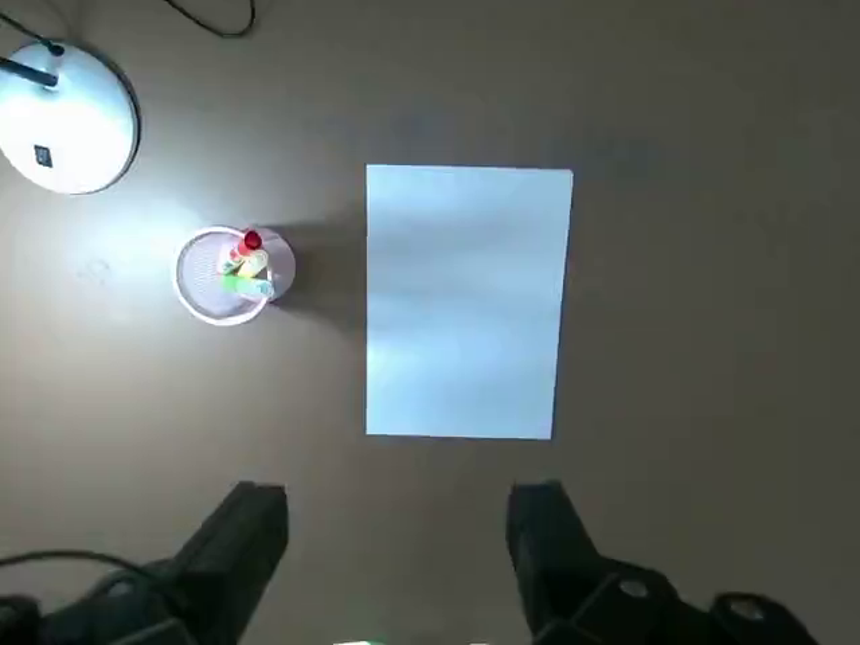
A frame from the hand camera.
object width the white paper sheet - 0.210 m
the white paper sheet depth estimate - 0.564 m
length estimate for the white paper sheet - 0.298 m
